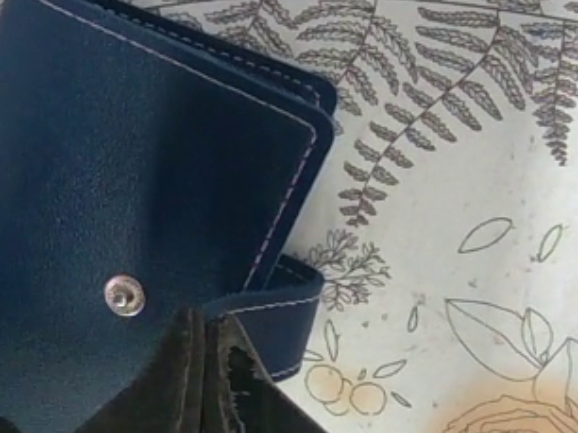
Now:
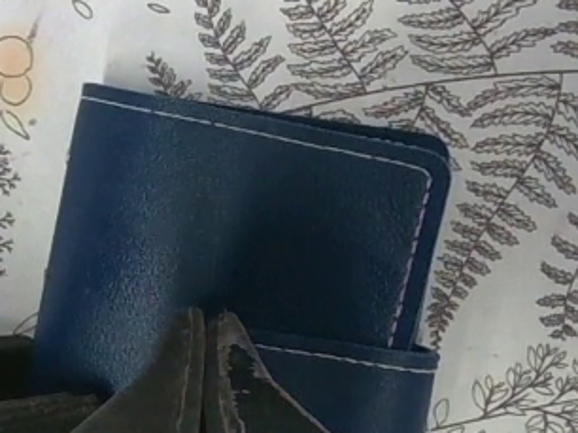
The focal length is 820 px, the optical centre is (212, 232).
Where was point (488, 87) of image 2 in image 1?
[313, 4]
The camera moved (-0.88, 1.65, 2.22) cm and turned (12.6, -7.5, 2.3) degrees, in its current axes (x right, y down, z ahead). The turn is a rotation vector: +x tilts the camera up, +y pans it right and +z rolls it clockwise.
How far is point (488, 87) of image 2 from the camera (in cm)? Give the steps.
Match in image 1: (313, 4)
Lens distortion: small
Corrected for the turn = (313, 4) rotated by (-12.6, 7.5, -2.3) degrees = (413, 181)
Disparity in y = 181 - 87 = 94 px
Pixels from centre = 181 - 232 = -51 px
Depth = (focal length * move down - pixels from centre * move ahead) / disparity = (820 * 1.65 - (-51) * 2.22) / 94 = (1353 - (-113.22)) / 94 = 1466.22 / 94 = 15.6 cm
